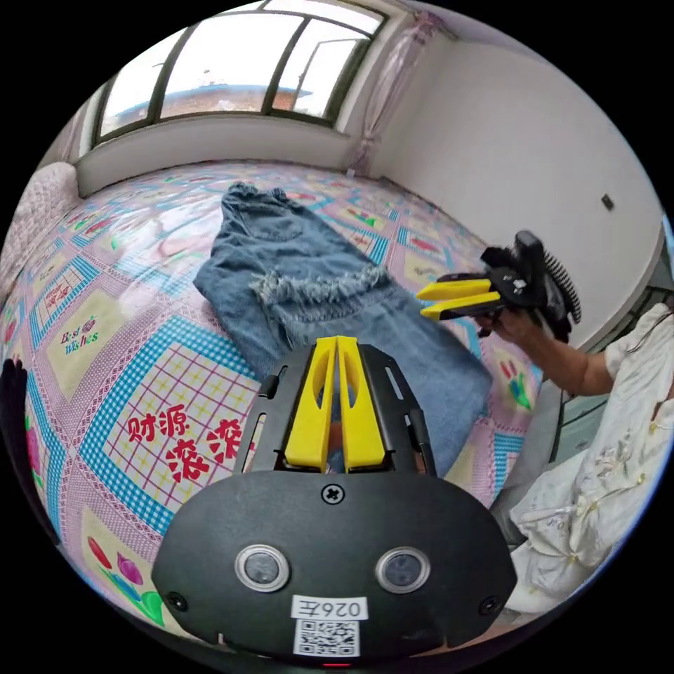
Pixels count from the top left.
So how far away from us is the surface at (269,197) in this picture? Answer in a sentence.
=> The distance between the lens and the surface at (269,197) is 40.0 cm.
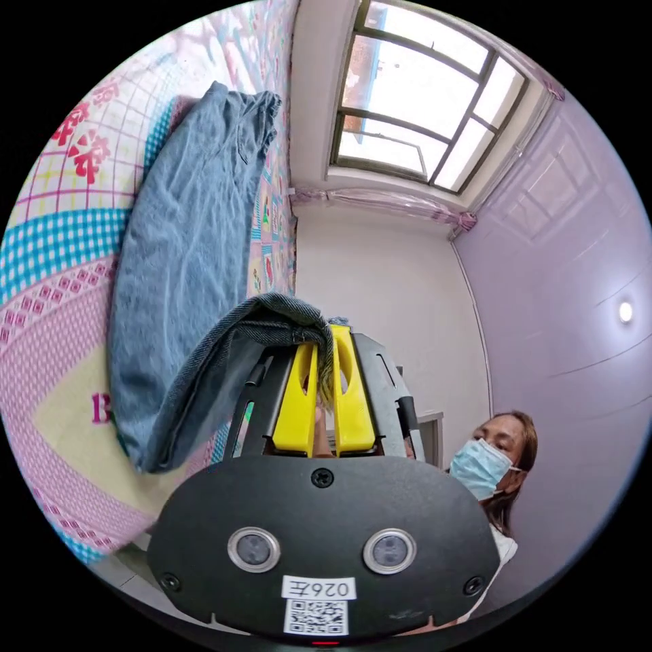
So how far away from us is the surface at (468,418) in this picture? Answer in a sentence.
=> The distance between the lens and the surface at (468,418) is 171.3 cm.
